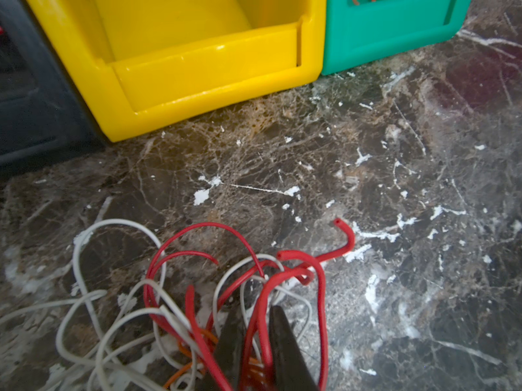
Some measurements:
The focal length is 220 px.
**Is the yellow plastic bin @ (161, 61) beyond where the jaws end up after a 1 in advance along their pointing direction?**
yes

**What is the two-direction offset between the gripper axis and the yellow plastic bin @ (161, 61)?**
About 1.6 in left and 3.7 in up.

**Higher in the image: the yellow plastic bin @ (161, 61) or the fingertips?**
The yellow plastic bin @ (161, 61) is higher in the image.

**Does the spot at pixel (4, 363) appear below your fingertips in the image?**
Yes.

